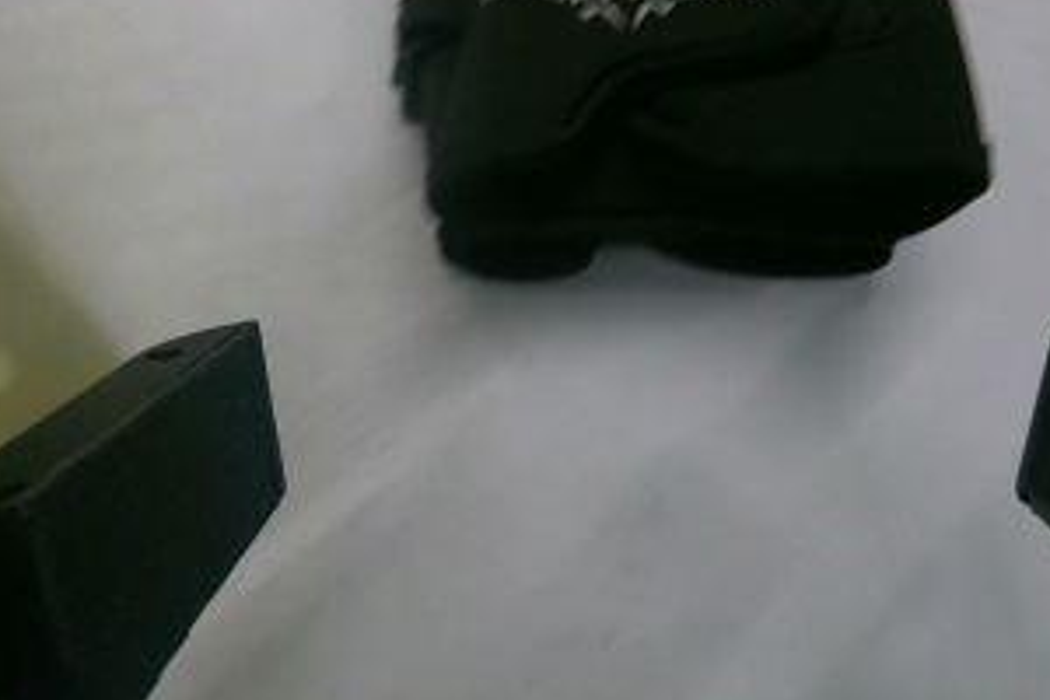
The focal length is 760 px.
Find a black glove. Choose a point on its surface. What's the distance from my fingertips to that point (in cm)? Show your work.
Where the fingertips would meet: pixel (670, 384), depth ≈ 11.2 cm
Black glove: pixel (701, 110), depth ≈ 12.3 cm
Forward = object depth − fingertip depth = 12.3 − 11.2 = 1.1 cm
Right of the fingertips ≈ 0.6 cm
Down from the fingertips ≈ -4.4 cm
Straight-line distance = √(forward² + right² + down²) = √(1.1² + 0.6² + (-4.4)²) = 4.6 cm
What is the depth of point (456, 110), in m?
0.125
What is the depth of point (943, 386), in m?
0.141
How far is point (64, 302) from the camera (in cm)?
10.8
